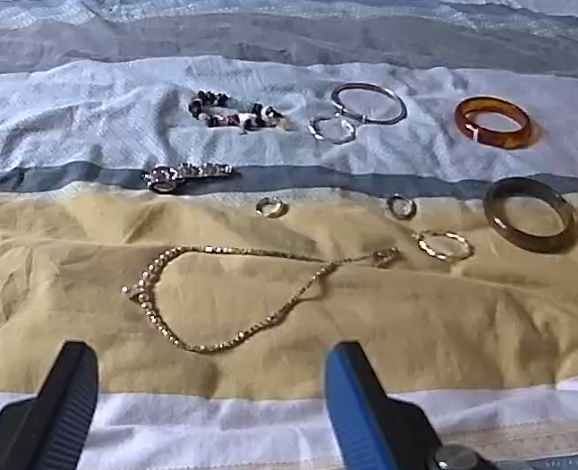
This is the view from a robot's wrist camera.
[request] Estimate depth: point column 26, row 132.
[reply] Approximately 425mm.
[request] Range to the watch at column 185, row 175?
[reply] Approximately 397mm.
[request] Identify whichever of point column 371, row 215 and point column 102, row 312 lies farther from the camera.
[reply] Point column 371, row 215.
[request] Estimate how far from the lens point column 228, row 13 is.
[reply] Approximately 642mm.
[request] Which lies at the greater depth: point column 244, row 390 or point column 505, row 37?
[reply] Point column 505, row 37.
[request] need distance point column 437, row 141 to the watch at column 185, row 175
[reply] Approximately 217mm.
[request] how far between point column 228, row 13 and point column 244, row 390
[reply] Approximately 511mm.
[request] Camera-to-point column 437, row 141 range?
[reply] Approximately 459mm.
